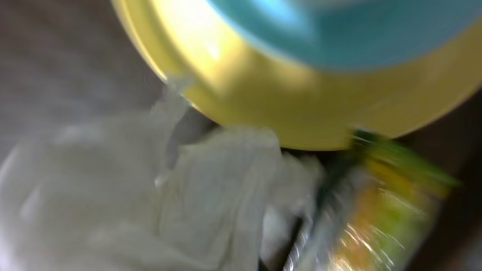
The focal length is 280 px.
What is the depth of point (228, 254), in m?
0.06
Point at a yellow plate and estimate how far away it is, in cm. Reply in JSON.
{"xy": [256, 90], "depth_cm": 13.9}
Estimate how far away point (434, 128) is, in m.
0.15
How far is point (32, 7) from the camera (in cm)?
14.0
